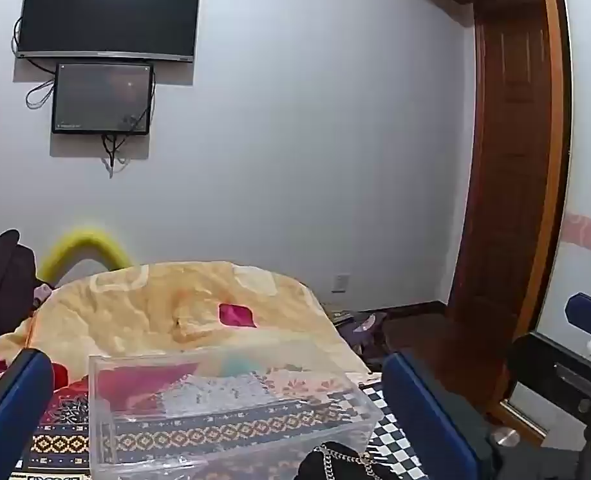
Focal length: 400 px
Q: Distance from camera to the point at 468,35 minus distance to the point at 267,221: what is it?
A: 0.32m
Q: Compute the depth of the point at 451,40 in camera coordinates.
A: 2.16m
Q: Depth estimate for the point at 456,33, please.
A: 2.17m
